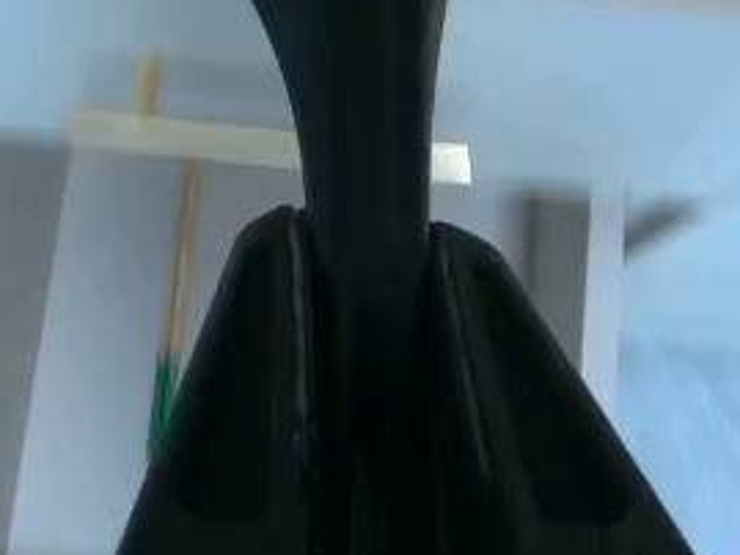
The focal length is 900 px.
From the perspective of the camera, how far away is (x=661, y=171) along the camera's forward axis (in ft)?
1.526

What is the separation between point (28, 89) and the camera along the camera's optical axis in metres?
0.382

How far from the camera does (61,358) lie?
0.591 meters

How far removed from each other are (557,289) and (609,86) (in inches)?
8.10

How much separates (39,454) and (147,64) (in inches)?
13.09

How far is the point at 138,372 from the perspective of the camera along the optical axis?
595 millimetres

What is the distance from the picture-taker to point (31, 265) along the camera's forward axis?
22.04 inches

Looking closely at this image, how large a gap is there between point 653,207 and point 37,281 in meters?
0.381

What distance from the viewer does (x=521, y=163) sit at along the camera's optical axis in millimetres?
466

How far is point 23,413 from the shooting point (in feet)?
1.879

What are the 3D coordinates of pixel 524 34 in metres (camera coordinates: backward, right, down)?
(-0.319, 0.053, -0.085)

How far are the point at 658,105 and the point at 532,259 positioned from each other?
0.241m

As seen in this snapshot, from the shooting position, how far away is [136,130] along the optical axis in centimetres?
34.3

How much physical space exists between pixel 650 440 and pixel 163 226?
599 mm

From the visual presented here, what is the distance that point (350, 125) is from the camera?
11.2 cm

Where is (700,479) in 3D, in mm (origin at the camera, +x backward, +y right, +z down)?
(-967, 340, 210)

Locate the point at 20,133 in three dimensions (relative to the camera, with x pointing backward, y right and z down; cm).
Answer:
(-44.1, -17.7, -7.3)
